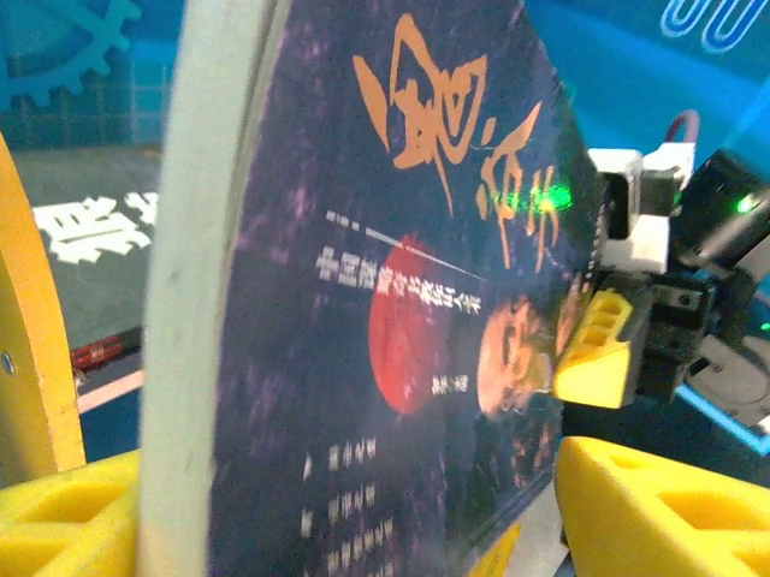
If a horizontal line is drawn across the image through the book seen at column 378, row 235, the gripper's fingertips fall below it.
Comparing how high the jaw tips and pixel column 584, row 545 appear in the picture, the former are higher.
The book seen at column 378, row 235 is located 4.5 cm from the end effector's fingertips.
